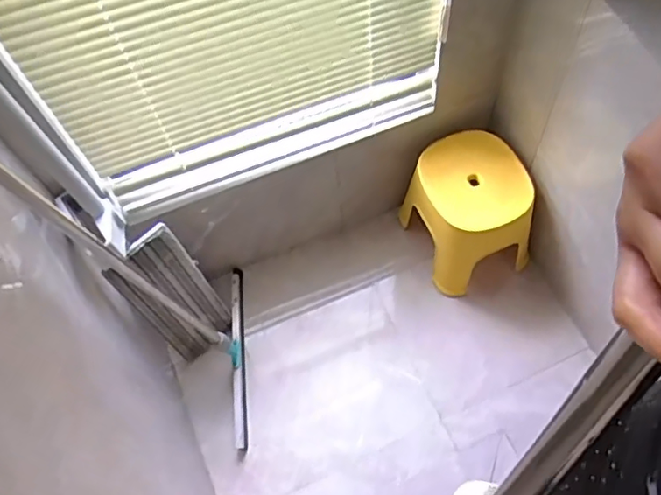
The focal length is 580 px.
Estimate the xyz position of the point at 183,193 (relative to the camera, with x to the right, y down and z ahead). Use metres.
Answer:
(-0.322, -0.118, 1.313)

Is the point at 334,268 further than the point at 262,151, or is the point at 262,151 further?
the point at 334,268

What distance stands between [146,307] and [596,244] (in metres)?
1.024

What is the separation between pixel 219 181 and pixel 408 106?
1.579ft

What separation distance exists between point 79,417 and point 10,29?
590 millimetres

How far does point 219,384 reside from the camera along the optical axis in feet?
4.780

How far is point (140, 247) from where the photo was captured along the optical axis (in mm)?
1182

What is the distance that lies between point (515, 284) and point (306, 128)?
0.729m

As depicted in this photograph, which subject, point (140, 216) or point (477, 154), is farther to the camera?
point (477, 154)

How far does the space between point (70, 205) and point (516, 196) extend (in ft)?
3.328

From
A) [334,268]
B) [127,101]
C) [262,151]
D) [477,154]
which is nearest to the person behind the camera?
[127,101]

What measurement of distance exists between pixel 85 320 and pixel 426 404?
0.832 m

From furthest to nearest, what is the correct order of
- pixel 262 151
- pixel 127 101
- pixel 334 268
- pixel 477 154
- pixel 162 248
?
pixel 334 268 → pixel 477 154 → pixel 262 151 → pixel 162 248 → pixel 127 101

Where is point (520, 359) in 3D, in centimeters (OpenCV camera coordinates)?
(50.1, 29.7, 150.9)

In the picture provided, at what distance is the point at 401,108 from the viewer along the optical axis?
4.594ft

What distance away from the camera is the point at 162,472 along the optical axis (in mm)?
1059

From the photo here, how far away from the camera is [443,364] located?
1.508m

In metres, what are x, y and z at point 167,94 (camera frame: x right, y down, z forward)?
(-0.303, -0.288, 1.120)

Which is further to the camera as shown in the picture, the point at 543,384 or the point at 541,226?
the point at 541,226

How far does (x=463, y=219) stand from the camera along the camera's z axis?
137.6 centimetres

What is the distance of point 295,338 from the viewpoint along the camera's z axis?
5.428 feet

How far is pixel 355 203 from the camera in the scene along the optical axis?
1.636 metres

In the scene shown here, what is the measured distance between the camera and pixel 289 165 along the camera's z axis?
142.4 cm
